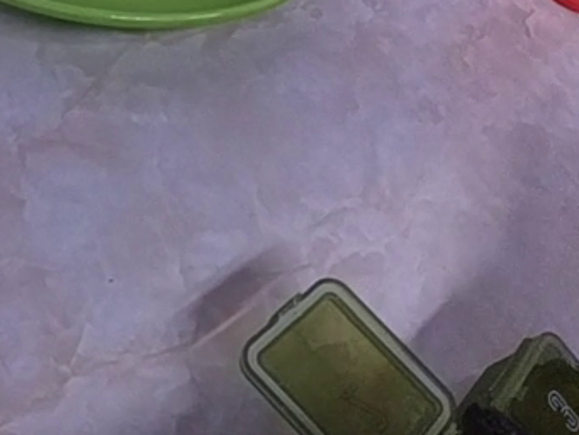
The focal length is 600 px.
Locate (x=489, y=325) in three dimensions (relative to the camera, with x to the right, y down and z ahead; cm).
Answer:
(5.4, 2.9, 15.5)

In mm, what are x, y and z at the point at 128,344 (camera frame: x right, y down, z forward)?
(-33, 27, 120)

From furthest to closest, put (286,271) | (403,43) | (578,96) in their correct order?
(578,96), (403,43), (286,271)

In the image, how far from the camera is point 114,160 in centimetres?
13.9

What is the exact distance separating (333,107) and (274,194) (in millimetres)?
39

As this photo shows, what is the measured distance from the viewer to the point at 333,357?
0.378 ft

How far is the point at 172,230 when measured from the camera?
0.136 meters

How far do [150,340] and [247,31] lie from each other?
0.336 ft

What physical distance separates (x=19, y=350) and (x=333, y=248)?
7.8cm

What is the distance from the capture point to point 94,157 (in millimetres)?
138

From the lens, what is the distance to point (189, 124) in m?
0.153

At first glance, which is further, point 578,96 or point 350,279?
point 578,96

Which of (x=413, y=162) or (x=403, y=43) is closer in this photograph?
(x=413, y=162)

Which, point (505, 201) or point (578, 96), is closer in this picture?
point (505, 201)

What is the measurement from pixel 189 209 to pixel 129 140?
2.4 centimetres

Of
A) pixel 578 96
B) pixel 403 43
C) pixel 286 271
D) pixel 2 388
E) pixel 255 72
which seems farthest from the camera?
pixel 578 96

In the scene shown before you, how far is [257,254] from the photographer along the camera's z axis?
0.141 metres

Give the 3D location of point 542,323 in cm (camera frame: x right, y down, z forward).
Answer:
(7.3, 3.1, 16.2)

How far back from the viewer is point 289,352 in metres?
0.112

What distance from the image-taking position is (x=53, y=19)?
0.154 metres

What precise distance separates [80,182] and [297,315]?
0.195 ft

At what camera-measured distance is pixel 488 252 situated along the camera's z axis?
0.168m
